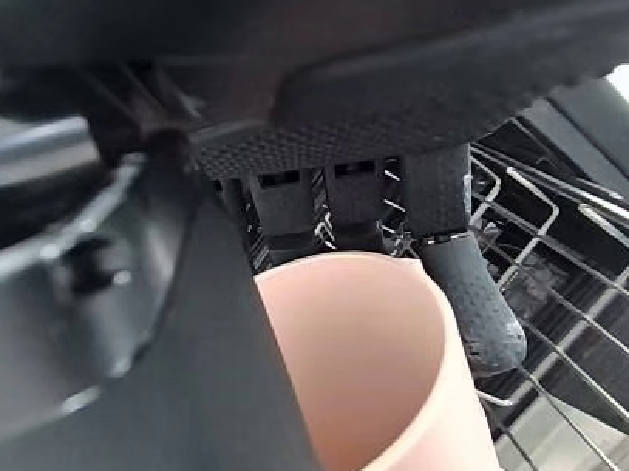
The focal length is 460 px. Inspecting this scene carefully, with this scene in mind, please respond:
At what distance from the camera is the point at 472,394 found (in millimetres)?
106

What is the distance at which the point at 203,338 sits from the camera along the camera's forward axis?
62 millimetres

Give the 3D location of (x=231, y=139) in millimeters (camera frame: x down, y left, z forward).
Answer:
(-17, 14, 79)

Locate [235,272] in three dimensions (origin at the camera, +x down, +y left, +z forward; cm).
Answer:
(0.5, 1.2, 6.8)

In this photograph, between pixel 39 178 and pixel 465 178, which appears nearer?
pixel 39 178

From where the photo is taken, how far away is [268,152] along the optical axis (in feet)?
0.283

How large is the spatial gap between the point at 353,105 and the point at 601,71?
36mm

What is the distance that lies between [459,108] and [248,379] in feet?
0.175

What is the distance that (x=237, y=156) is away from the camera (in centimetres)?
8.7

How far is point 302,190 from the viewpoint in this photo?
0.423ft

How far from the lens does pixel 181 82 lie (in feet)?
0.185

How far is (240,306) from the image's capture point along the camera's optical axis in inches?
2.70

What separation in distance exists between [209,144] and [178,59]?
0.091 feet

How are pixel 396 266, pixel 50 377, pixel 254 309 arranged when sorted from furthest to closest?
pixel 396 266, pixel 254 309, pixel 50 377

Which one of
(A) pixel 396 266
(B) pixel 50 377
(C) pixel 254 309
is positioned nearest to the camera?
(B) pixel 50 377

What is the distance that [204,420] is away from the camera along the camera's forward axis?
61mm

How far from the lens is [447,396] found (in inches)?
3.74

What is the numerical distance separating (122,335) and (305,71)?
0.125 ft

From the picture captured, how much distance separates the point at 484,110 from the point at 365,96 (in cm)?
2.5

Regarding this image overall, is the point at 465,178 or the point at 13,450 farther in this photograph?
the point at 465,178

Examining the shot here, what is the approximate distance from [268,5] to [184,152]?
2.5cm

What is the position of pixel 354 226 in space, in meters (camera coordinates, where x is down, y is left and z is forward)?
(-0.003, -0.011, 0.134)

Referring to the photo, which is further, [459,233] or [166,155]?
[459,233]
